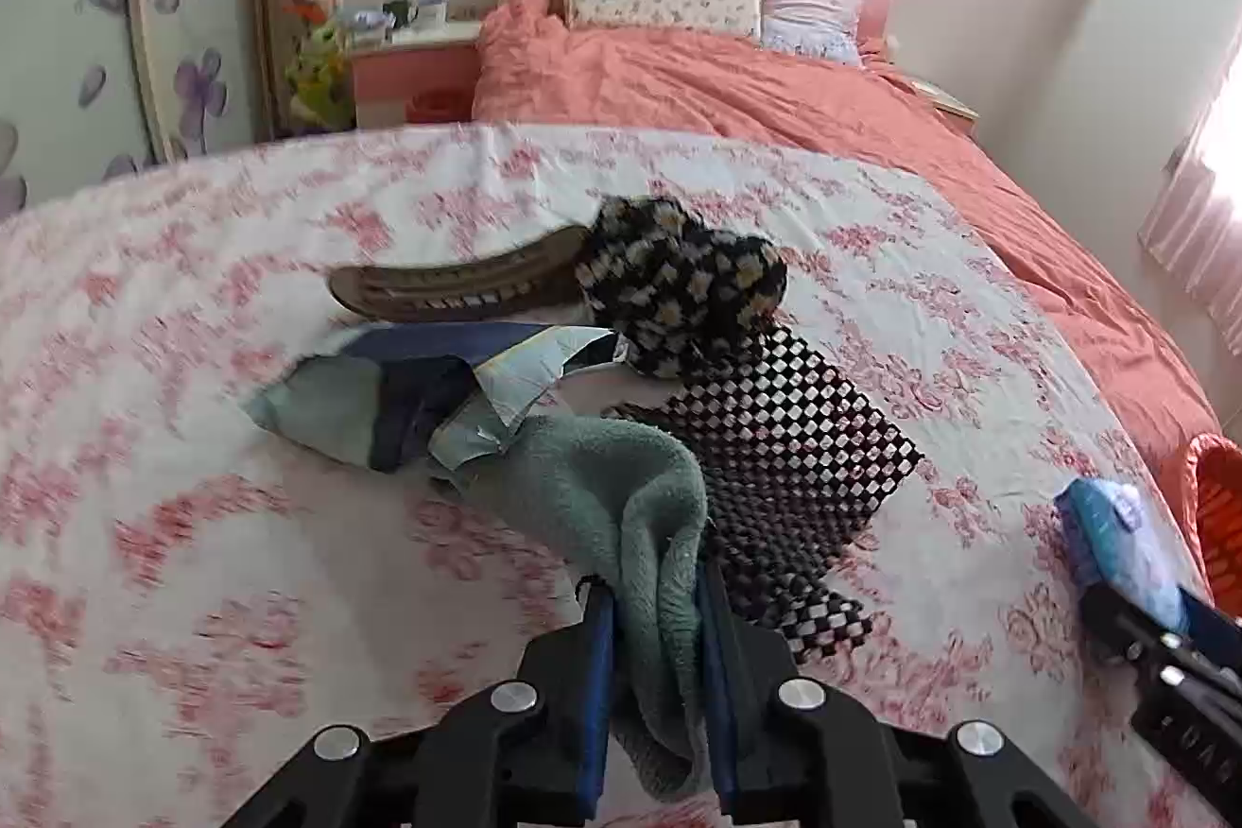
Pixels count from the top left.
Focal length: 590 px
Operator: Teleop here, how wide is the dark floral fabric scrunchie located at x=695, y=295 so I can set the jaws in cm?
Robot: 6.8
Operator: Guess how far the green fleece cloth located at x=547, y=478 is from the lens. Report lengths in cm.
Robot: 13.1
Operator: Tell me the distance from the viewpoint to the floral sheet located at x=206, y=551. Report lengths in cm.
Robot: 13.3
Operator: Please tell me the depth of the dark floral fabric scrunchie located at x=695, y=295 as seen from the camera. Report lengths in cm.
Robot: 17.1
